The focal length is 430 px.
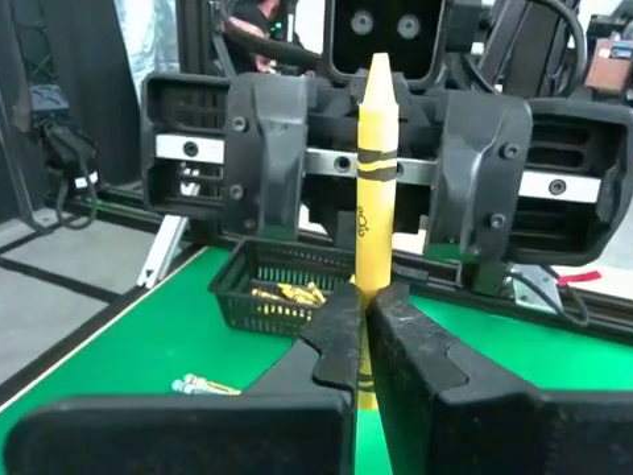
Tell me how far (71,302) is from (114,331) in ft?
5.636

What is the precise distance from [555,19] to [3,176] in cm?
285.6

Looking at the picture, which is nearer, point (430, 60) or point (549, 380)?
point (430, 60)

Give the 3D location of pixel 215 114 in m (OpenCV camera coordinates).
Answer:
(-0.040, -0.049, 0.171)

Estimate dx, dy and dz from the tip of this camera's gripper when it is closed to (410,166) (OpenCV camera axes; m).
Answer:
(0.021, -0.044, 0.048)

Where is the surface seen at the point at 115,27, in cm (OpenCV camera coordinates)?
(-119.9, -125.6, 256.6)

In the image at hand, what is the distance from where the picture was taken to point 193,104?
0.563ft

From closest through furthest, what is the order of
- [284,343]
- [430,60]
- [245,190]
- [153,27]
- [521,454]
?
[521,454]
[245,190]
[430,60]
[284,343]
[153,27]

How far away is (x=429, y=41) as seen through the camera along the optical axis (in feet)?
0.560

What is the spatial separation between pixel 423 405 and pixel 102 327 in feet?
1.429

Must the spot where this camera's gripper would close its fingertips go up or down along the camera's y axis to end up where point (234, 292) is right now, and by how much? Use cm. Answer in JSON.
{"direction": "down", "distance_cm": 3.5}

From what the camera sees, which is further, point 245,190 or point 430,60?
point 430,60

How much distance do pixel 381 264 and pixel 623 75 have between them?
4.031 metres

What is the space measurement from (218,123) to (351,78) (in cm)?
5.8

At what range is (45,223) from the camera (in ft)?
8.462

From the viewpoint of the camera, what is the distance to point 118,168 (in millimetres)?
2855

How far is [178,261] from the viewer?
1.793 ft

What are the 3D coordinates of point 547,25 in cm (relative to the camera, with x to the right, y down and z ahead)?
(20.2, -18.4, 36.2)

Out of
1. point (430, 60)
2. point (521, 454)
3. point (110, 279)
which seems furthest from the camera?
point (110, 279)

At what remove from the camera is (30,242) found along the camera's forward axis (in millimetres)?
2358

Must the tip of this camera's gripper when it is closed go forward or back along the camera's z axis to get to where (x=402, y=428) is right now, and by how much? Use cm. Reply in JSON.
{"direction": "back", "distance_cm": 3.3}

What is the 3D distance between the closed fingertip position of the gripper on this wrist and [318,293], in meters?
0.368

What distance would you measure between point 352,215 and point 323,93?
0.166 ft

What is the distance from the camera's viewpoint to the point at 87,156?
65.6 cm

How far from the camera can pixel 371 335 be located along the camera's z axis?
0.309 ft

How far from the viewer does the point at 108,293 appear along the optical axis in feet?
6.494
